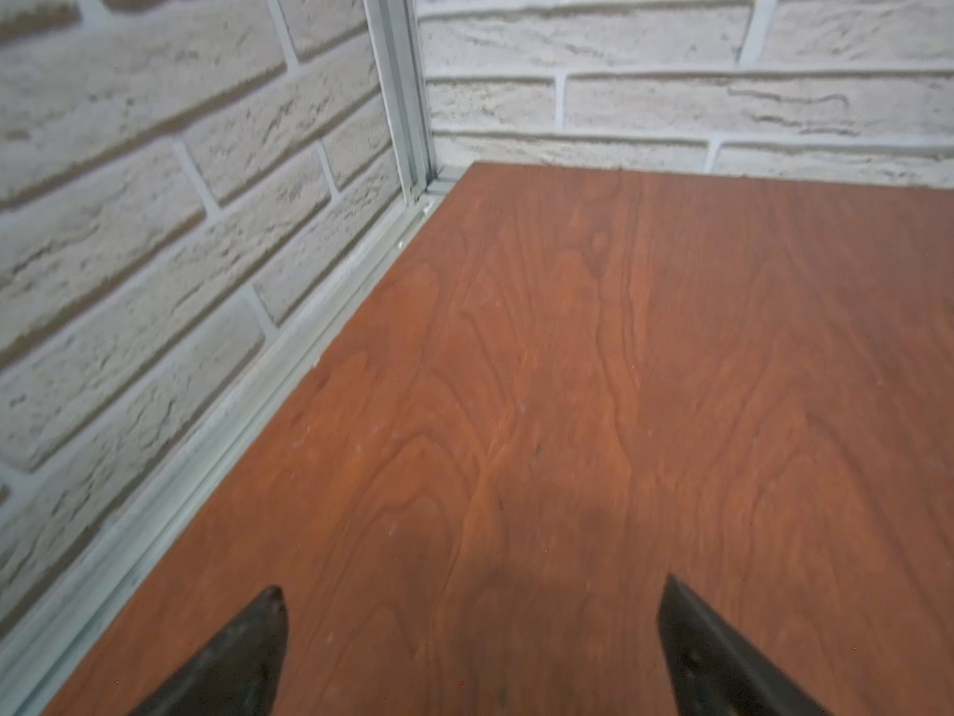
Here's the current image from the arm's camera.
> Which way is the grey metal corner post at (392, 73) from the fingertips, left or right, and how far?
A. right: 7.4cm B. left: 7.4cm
B
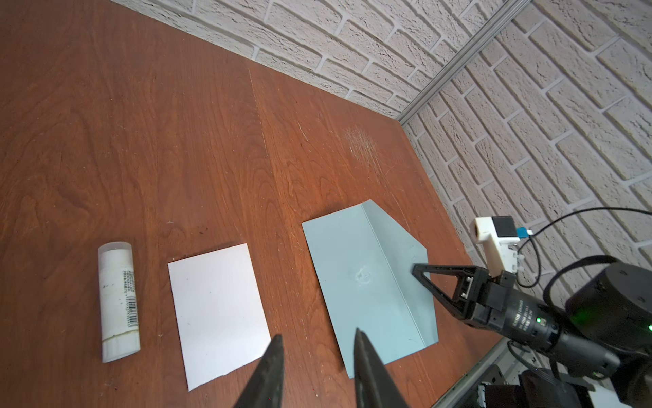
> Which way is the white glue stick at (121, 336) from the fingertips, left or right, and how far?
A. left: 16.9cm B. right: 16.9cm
A
